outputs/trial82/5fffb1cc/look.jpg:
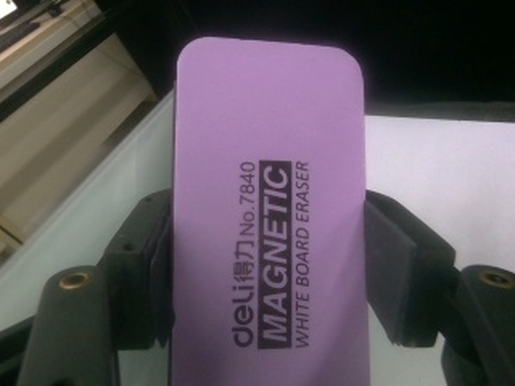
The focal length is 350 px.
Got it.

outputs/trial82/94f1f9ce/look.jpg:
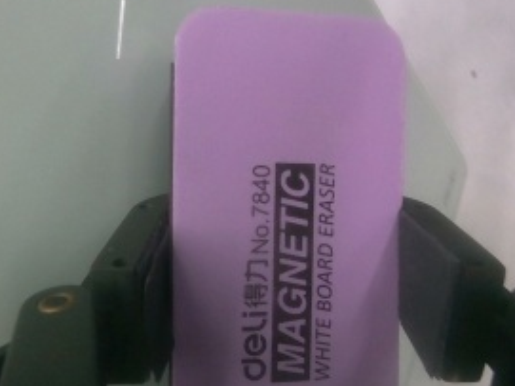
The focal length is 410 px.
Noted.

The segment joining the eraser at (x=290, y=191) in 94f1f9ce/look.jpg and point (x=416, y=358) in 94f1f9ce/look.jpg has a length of 164 mm.
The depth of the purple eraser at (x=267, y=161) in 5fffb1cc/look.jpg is 81 mm.
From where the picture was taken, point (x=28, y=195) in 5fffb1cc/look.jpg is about 1262 mm away.
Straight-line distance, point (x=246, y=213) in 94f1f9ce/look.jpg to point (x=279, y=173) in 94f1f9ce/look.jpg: 10 mm.
